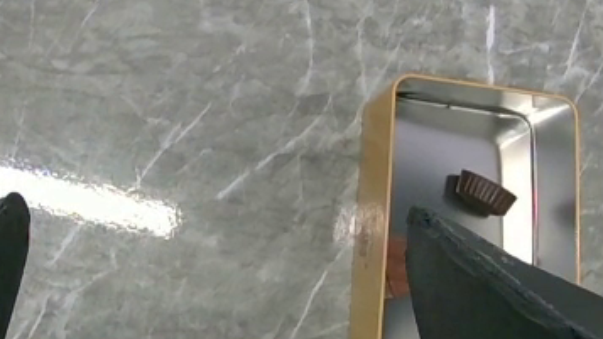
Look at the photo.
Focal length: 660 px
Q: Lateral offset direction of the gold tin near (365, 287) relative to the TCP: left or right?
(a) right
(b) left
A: a
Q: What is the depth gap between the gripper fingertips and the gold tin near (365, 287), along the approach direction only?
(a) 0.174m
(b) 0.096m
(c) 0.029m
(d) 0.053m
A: b
